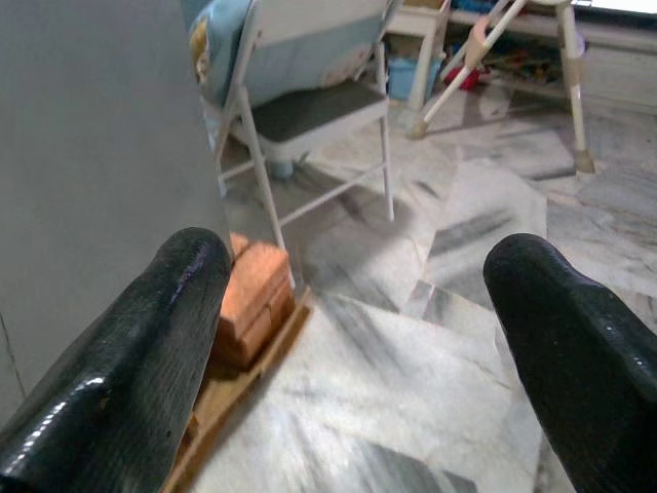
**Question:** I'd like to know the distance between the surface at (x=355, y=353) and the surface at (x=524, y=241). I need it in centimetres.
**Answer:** 89.1 centimetres

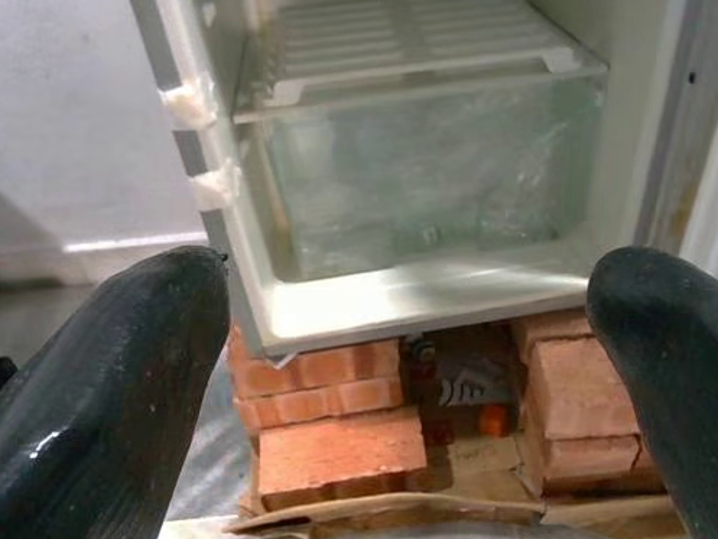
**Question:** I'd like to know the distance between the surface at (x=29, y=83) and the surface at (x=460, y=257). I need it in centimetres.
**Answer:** 69.5 centimetres

